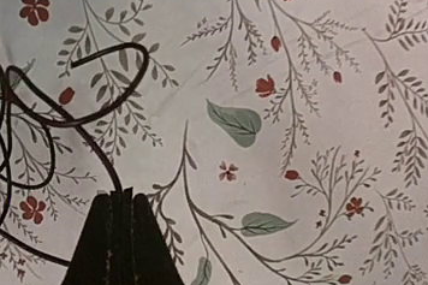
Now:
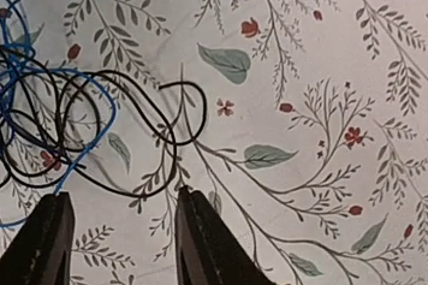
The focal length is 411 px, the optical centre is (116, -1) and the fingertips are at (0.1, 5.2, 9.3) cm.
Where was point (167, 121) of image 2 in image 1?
[164, 182]
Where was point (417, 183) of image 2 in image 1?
[408, 253]
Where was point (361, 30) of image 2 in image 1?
[378, 95]
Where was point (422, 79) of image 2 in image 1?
out of view
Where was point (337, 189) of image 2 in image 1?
[330, 258]
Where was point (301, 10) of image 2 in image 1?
[321, 69]
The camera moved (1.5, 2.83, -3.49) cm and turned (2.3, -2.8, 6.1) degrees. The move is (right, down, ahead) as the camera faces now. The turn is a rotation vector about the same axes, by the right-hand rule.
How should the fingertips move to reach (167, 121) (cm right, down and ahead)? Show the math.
Same point in image 1: (164, 182)
Lens distortion: too large to triangulate
Depth by eye ≈ 22.0 cm
Right of the camera ≈ 2.9 cm
Down from the camera ≈ 6.8 cm
From the fingertips = (right, down, depth) − fingertips = (2.9, 6.8, 22.0) − (0.1, 5.2, 9.3) = (2.8, 1.6, 12.7) cm
Between the fingers? no
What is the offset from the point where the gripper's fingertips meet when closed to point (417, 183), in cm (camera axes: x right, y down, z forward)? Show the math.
Same point in image 1: (408, 253)
Lens distortion: too large to triangulate
Depth by eye ≈ 20.0 cm
Right of the camera ≈ 19.8 cm
Down from the camera ≈ 12.1 cm
From the fingertips = (right, down, depth) − fingertips = (19.8, 12.1, 20.0) − (0.1, 5.2, 9.3) = (19.7, 6.9, 10.7) cm
Between the fingers? no
